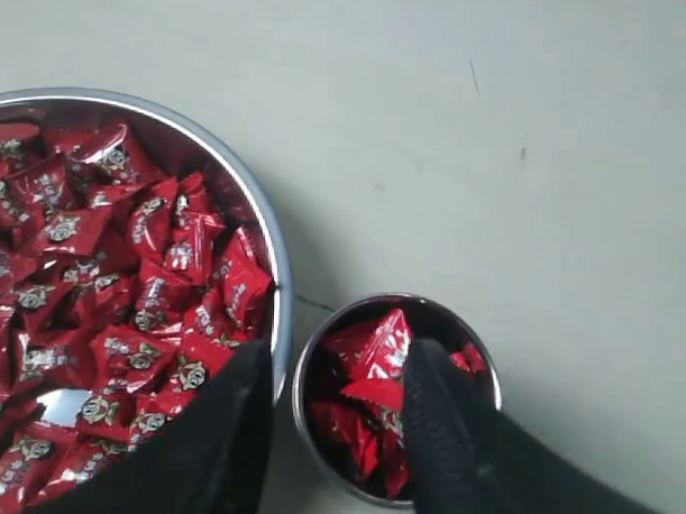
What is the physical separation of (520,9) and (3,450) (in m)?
0.36

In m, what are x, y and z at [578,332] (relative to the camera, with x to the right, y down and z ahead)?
(0.113, 0.036, 0.269)

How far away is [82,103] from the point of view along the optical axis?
271 mm

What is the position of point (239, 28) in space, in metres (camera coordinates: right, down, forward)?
(-0.064, -0.142, 0.338)

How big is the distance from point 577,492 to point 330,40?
1.032 feet

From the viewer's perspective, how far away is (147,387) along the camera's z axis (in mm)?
241

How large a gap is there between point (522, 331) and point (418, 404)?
18.6cm

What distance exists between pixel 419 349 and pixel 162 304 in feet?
0.56

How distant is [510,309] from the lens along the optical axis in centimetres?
27.3

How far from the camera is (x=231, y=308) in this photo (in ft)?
0.81

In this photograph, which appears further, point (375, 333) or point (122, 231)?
point (122, 231)

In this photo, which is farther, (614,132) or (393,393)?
(614,132)

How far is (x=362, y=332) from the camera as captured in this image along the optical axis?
195 millimetres

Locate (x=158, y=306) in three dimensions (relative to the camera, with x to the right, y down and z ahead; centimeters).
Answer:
(-8.3, 2.2, 25.1)

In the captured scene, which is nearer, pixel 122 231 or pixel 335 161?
pixel 122 231

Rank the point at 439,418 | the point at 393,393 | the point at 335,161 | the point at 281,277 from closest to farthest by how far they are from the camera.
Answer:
the point at 439,418 → the point at 393,393 → the point at 281,277 → the point at 335,161

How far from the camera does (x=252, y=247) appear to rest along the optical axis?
26.0cm

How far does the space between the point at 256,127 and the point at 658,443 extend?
25.2cm

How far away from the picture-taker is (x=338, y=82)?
32.3cm

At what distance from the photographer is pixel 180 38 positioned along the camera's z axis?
335mm

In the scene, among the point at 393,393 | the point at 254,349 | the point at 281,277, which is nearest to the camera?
the point at 254,349

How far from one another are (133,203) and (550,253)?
21.2 cm

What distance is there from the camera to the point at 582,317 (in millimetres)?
272
